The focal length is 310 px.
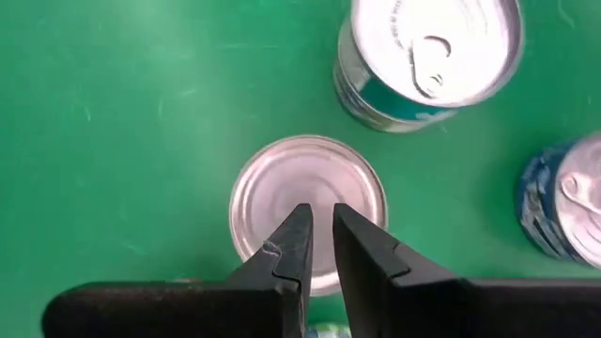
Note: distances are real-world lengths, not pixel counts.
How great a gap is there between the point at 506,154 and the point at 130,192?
253mm

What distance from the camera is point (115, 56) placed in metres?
0.20

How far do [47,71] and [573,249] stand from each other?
0.34m

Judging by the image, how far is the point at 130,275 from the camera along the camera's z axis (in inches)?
7.46

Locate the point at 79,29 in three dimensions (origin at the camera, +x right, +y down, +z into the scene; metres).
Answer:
(-0.146, -0.091, 0.202)

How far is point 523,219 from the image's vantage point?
7.88 inches

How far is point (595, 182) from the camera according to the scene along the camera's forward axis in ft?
0.59

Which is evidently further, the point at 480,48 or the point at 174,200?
the point at 174,200

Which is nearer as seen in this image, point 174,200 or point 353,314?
point 353,314

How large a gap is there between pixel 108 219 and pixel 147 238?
0.090ft

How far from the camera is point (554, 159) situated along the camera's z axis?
187 millimetres

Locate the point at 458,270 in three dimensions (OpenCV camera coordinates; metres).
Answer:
(0.105, 0.068, 0.200)

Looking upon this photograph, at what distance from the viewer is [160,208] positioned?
194mm

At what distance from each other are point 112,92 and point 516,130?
27.6 cm

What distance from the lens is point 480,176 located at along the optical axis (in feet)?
0.68

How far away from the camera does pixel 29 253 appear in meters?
0.19

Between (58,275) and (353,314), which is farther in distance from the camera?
(58,275)
